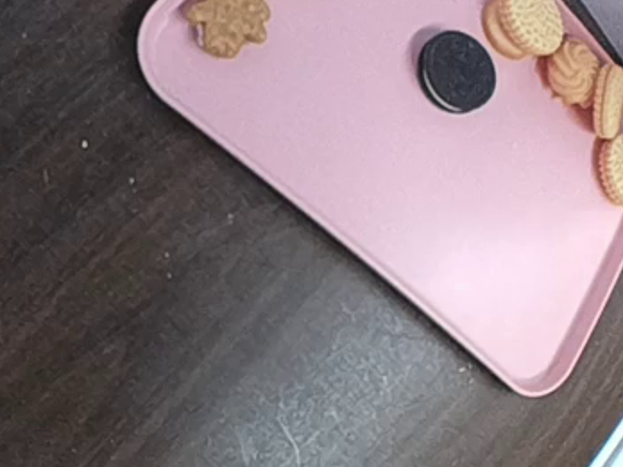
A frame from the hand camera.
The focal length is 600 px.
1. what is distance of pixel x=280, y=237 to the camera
29.0 cm
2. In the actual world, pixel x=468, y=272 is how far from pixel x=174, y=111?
17.6 cm
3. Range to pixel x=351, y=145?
30.3 cm
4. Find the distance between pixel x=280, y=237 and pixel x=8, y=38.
16.3 cm
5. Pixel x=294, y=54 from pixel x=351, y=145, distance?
5.4 cm
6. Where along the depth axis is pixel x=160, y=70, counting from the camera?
26.9 cm
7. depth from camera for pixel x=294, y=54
29.4 cm
